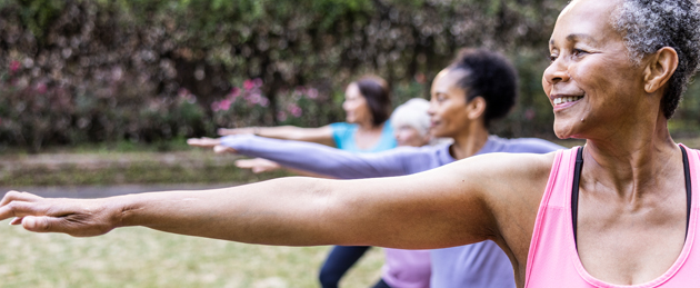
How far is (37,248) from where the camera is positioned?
6.56 metres

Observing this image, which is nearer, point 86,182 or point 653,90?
point 653,90

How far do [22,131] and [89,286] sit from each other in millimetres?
6390

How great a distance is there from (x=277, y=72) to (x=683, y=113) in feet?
25.8

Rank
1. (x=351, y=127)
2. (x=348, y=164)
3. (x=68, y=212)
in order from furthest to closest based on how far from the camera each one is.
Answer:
1. (x=351, y=127)
2. (x=348, y=164)
3. (x=68, y=212)

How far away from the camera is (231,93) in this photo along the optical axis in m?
11.5

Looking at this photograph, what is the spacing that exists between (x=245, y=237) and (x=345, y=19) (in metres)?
9.95

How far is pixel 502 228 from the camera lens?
163 centimetres

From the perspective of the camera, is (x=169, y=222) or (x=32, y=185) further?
(x=32, y=185)

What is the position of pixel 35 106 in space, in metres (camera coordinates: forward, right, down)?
(10.75, -5.15, -0.62)

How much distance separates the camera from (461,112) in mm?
3138

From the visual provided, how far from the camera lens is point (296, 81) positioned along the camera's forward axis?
11657mm

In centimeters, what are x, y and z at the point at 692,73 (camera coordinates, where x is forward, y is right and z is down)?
(163, 90, -18)

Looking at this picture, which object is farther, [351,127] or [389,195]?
[351,127]

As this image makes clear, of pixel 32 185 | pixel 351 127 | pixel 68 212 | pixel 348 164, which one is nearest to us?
pixel 68 212

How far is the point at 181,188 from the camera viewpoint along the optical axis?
9510mm

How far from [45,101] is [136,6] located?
2183 mm

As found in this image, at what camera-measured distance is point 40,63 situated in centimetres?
1153

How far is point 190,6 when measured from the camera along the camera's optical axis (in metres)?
11.1

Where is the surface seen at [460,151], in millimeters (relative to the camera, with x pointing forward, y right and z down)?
(3123, 545, 38)

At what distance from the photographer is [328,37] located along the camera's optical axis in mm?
11359

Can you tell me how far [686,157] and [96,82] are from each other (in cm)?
1104

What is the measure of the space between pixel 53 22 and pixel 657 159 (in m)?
11.7
